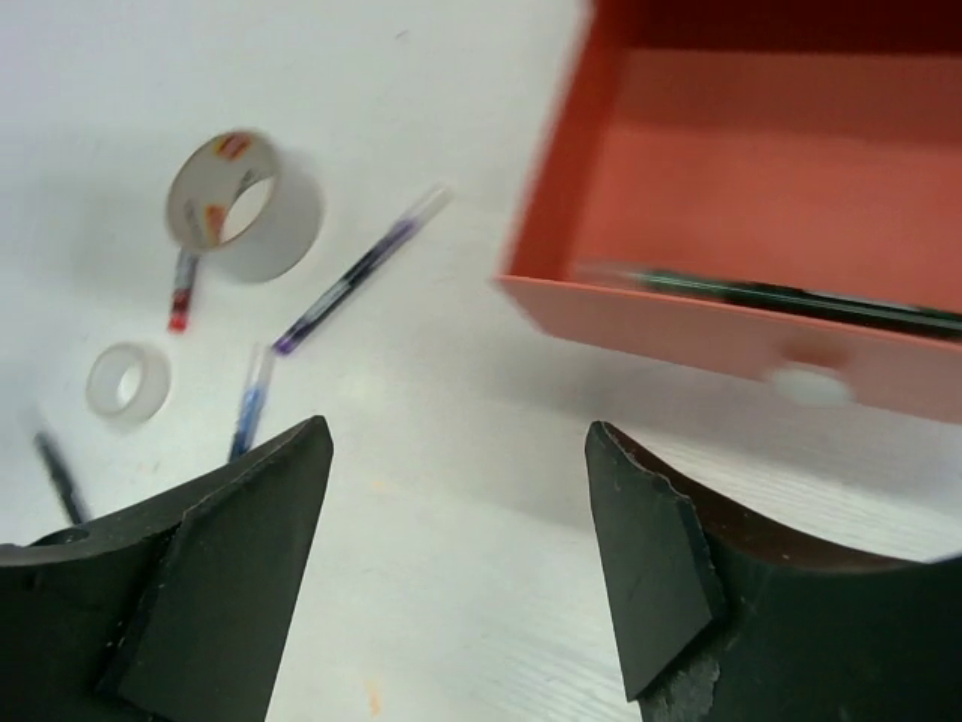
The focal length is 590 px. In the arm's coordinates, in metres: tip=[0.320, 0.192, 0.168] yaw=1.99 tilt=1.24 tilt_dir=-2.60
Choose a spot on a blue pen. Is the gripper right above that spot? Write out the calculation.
Blue pen: pixel (426, 209)
Spot straight below the gripper: (568, 501)
Gap right in the picture ≈ -0.078 m
Gap up in the picture ≈ 0.174 m
Picture right, in the arm's axes = (cos(yaw), sin(yaw)) = (cos(1.99), sin(1.99)) = (-0.407, 0.913)
Picture up, in the arm's axes = (-sin(yaw), cos(yaw)) = (-0.913, -0.407)
Move = gap right × picture right + gap up × picture up = -0.078 × (-0.407, 0.913) + 0.174 × (-0.913, -0.407) = (-0.127, -0.142) m
Goal = tip + move = (0.320, 0.192) + (-0.127, -0.142) = (0.193, 0.050) m
Length of the move = √((-0.127)² + (-0.142)²) = 0.191 m
Lined up (within 0.02 m)? 0.191 ≥ 0.02, so no
